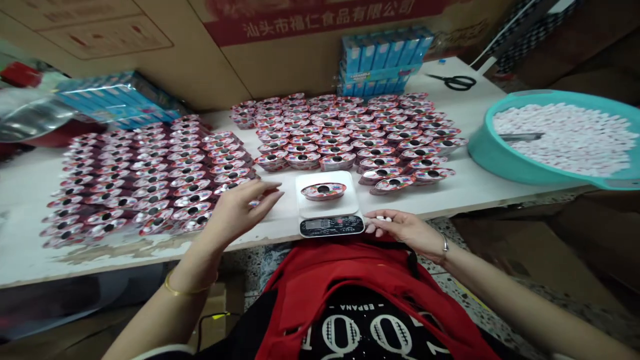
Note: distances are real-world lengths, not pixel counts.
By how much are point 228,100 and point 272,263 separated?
2.272ft

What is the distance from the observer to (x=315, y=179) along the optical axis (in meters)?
0.39

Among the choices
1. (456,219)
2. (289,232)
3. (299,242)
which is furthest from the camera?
(456,219)

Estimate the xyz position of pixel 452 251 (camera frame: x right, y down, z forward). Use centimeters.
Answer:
(17.9, 12.5, 20.8)

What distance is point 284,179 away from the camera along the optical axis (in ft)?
1.35

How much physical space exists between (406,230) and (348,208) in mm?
134

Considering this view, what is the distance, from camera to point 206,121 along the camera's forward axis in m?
0.58

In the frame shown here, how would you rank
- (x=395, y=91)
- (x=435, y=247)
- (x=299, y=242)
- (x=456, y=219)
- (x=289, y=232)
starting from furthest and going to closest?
(x=456, y=219)
(x=395, y=91)
(x=299, y=242)
(x=289, y=232)
(x=435, y=247)

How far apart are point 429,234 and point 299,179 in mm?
293

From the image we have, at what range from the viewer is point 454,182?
0.41 m

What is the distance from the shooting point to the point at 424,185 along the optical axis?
15.40 inches

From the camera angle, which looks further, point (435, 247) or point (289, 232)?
point (289, 232)

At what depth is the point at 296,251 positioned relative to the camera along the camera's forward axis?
39.3 cm

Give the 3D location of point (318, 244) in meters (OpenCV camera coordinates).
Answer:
(0.002, 0.219, 0.405)

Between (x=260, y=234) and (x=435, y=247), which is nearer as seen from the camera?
(x=435, y=247)

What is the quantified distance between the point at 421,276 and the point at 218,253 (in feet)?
1.21

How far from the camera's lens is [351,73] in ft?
1.39

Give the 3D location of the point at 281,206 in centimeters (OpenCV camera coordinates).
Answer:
(-9.1, 8.8, 39.4)

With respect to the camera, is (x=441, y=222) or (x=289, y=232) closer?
(x=289, y=232)

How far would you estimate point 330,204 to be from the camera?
0.36 meters

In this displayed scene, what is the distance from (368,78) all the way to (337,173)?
376 millimetres

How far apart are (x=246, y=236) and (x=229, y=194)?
0.24 m

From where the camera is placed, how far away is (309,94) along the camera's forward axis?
0.56 m
